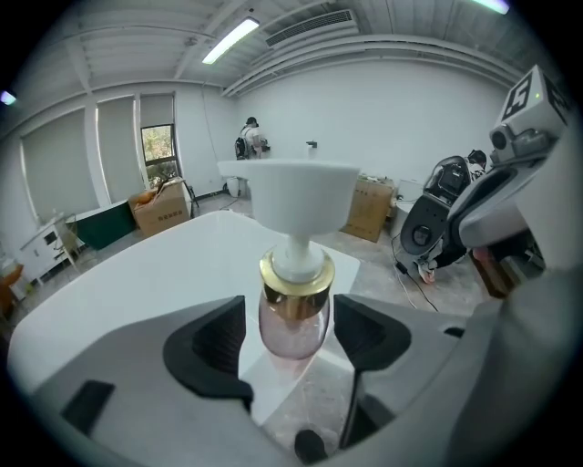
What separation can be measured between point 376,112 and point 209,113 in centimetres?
360.6

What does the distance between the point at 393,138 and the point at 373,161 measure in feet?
1.591

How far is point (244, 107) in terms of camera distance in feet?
9.148

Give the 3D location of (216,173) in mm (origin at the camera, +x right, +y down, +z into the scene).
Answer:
(-1986, -1482, 3246)

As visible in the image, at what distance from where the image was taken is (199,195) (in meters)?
3.088

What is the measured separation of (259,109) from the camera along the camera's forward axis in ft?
8.552

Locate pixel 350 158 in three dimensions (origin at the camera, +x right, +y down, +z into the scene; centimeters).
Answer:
(97.0, -117.6, 202.1)

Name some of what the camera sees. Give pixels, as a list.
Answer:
- pink bottle (293, 316)

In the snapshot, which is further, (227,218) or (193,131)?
(193,131)

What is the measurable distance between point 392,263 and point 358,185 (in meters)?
0.905

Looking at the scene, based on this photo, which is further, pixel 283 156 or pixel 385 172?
pixel 283 156

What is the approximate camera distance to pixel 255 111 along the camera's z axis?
267.9 centimetres

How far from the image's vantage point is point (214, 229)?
653mm

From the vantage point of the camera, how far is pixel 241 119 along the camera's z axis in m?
3.010

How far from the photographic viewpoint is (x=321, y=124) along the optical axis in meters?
2.059

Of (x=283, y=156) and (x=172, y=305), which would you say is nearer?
(x=172, y=305)

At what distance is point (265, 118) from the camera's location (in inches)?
103.00

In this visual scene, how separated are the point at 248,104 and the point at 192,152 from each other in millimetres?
1846
